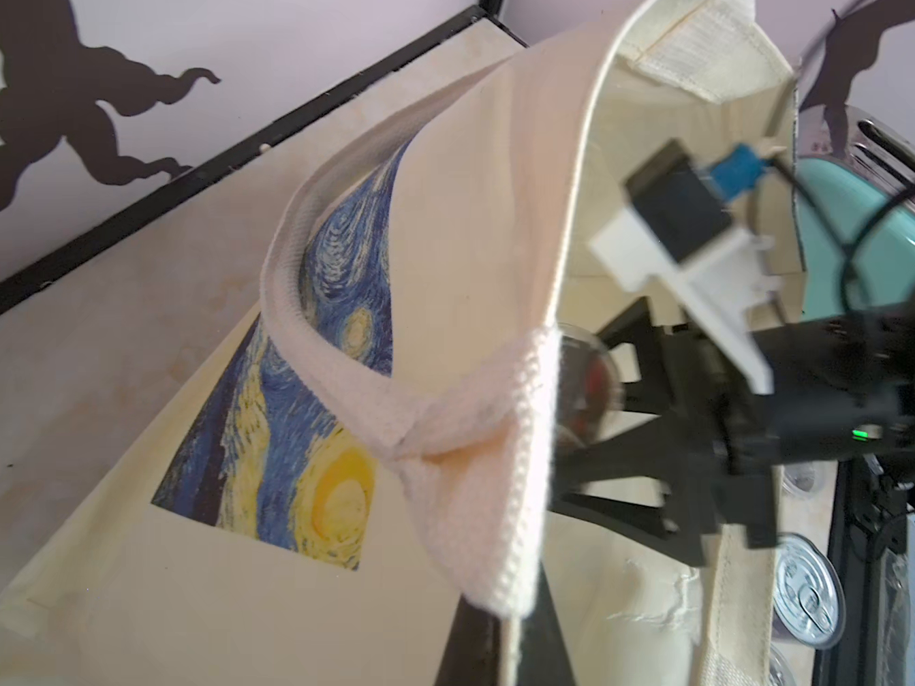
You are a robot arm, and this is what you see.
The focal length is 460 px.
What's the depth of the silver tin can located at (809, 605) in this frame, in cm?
35.3 cm
